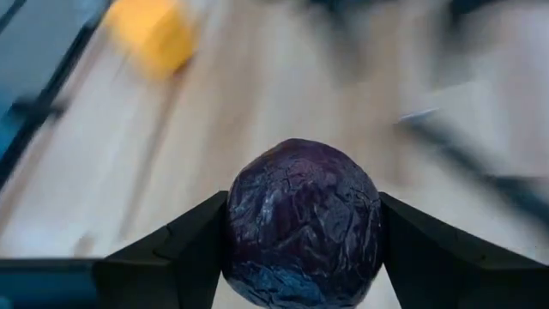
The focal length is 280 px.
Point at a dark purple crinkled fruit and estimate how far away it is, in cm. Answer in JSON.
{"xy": [304, 231], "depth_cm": 7.7}
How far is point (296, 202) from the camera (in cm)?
7.9
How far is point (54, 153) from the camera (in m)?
0.28
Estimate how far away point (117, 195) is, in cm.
26.1
